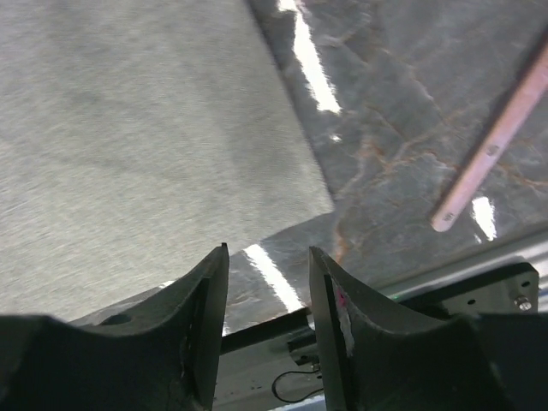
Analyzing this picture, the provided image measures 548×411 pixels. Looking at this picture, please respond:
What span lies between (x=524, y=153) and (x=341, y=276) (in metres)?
0.161

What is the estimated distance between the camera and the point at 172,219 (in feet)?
0.652

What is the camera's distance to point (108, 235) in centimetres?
20.3

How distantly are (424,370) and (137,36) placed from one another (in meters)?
0.155

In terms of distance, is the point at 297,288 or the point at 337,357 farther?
the point at 297,288

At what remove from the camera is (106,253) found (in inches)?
8.29

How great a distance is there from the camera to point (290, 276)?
237mm

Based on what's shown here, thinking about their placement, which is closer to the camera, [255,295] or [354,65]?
[354,65]

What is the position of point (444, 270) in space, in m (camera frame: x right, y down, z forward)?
(0.128, 0.047, 0.246)

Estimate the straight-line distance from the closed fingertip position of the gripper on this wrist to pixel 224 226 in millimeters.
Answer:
63

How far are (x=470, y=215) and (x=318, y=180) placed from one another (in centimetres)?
10.8

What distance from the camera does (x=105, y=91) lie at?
153 mm

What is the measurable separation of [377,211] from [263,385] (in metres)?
0.215

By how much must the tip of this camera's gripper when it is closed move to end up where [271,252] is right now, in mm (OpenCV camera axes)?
(1, 9, 72)

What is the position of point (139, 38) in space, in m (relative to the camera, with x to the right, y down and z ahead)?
(-0.057, -0.071, 0.141)

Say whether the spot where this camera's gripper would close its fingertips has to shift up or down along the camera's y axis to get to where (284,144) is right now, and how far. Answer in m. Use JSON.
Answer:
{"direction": "up", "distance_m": 0.053}

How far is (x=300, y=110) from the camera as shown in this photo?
16.6 centimetres

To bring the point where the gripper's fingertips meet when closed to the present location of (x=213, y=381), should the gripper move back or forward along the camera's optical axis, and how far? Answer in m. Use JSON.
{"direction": "back", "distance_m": 0.041}

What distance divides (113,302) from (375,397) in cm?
22.2

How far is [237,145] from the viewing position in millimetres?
174

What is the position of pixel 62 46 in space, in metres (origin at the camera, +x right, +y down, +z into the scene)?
(-0.089, -0.068, 0.141)

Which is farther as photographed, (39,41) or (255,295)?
(255,295)

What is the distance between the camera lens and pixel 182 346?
72 millimetres

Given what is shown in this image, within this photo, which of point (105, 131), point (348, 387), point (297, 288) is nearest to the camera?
point (348, 387)

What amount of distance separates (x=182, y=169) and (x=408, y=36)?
0.127 meters

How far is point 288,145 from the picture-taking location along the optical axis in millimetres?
177

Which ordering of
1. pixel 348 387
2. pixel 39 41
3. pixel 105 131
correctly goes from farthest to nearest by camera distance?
pixel 105 131, pixel 39 41, pixel 348 387
